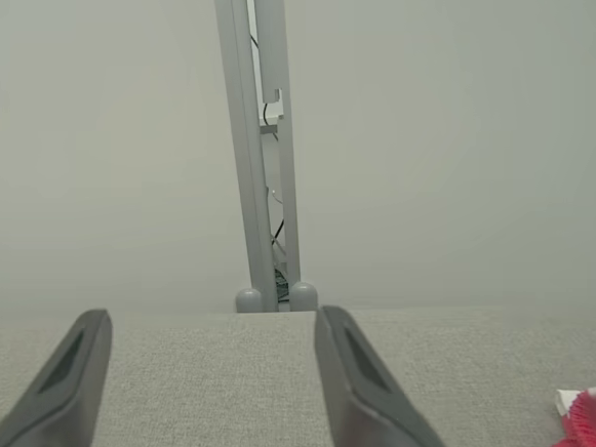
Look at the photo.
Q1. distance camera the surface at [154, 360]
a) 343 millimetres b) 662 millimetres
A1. a) 343 millimetres

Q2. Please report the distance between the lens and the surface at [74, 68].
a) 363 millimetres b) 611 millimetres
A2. b) 611 millimetres

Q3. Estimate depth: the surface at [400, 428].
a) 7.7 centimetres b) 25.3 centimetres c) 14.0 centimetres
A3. a) 7.7 centimetres

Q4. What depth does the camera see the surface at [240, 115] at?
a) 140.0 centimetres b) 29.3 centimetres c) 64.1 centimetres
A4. c) 64.1 centimetres

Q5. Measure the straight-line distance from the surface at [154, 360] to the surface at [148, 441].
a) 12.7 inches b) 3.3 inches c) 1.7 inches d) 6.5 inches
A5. b) 3.3 inches

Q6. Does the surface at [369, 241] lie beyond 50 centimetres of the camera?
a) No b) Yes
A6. b) Yes

